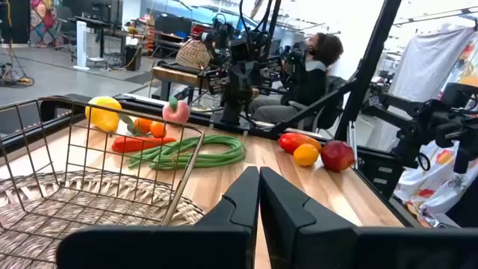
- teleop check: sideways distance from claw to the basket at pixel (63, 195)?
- 26.1 cm to the left to line up with the basket at pixel (63, 195).
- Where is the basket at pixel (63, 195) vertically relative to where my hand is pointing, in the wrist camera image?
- 13.9 cm down relative to the gripper axis.
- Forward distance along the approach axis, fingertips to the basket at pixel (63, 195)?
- 19.2 cm forward.
